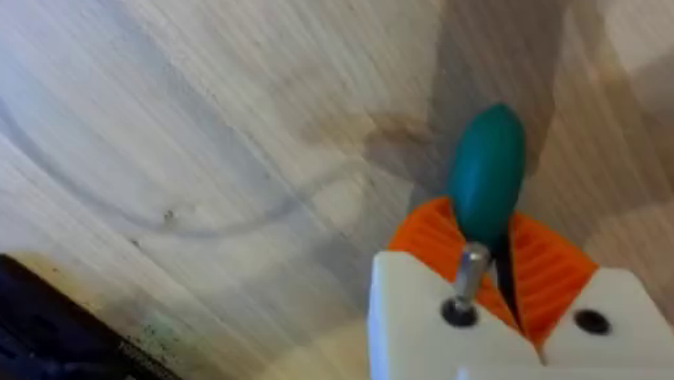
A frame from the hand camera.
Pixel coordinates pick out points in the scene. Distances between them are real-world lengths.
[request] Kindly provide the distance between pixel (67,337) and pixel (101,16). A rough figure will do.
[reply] About 18 cm.
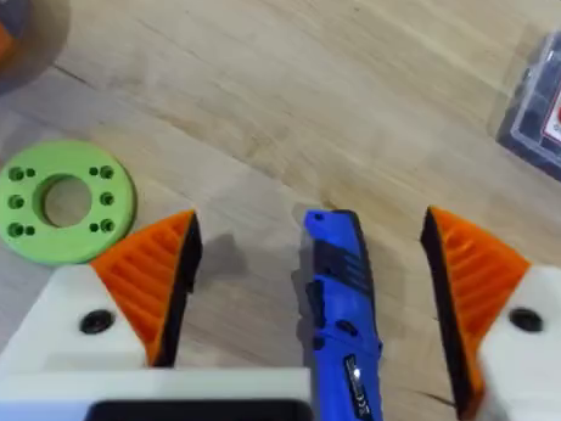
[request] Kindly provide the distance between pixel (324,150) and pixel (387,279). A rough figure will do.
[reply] About 12 cm.
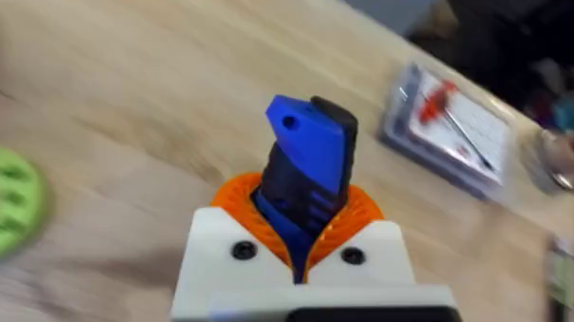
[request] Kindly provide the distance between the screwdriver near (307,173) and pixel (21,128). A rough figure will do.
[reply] About 27 cm.
